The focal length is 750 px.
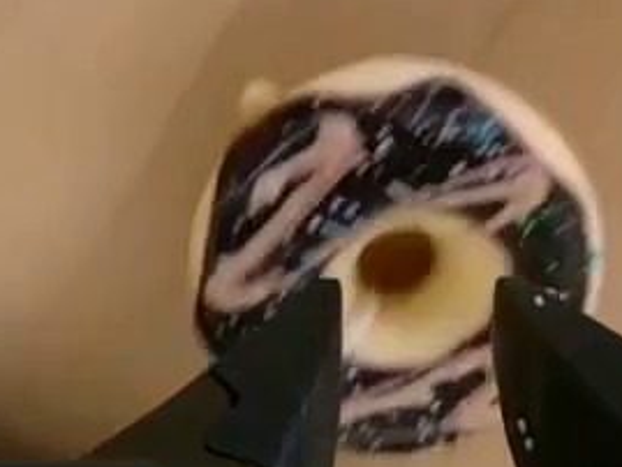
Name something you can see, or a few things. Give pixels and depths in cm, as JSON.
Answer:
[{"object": "chocolate donut", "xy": [394, 248], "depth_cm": 14.6}]

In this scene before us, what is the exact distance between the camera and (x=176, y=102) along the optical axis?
14.1 centimetres

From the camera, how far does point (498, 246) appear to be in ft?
0.434

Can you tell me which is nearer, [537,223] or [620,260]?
[537,223]

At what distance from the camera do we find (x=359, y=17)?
5.47 inches

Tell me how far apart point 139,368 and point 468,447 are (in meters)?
0.075

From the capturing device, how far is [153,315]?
0.155 meters

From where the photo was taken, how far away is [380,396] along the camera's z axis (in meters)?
0.145

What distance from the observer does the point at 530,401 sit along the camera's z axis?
88 mm

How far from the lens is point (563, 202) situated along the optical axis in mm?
129

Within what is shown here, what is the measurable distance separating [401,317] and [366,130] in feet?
0.134

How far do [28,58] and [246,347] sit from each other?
0.082 metres

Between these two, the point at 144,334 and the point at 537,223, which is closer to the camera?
the point at 537,223

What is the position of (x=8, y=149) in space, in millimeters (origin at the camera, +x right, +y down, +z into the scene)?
(-57, -16, 140)

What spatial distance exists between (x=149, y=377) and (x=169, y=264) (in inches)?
1.00

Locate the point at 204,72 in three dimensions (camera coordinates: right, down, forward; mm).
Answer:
(-20, -30, 139)

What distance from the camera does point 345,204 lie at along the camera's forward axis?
0.128 meters
